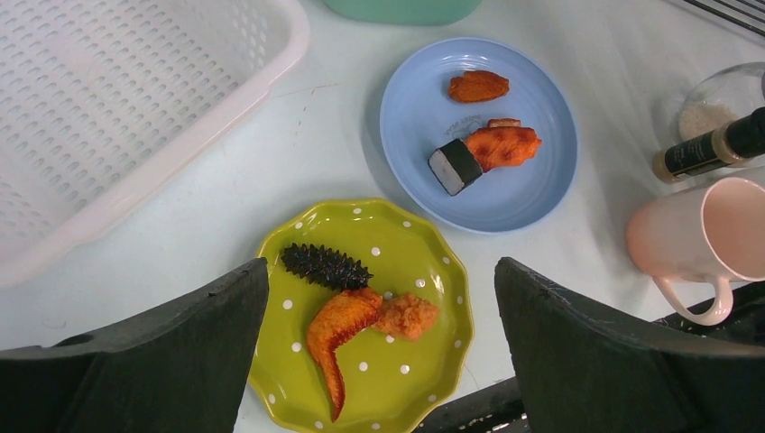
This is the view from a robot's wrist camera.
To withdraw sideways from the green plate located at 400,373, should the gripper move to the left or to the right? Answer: left
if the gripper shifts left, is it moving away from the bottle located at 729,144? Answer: yes
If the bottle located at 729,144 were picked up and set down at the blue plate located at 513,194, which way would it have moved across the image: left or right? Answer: left
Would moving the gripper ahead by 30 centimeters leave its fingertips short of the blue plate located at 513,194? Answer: no
